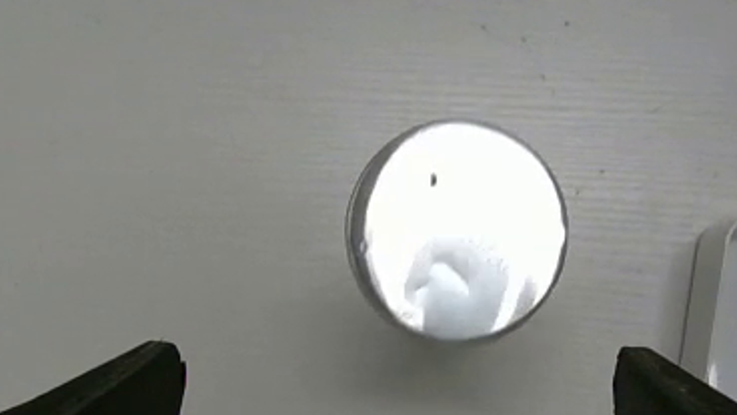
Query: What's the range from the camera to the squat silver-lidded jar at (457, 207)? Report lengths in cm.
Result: 19.9 cm.
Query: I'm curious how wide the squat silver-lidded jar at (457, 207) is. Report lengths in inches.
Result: 2.2 in.
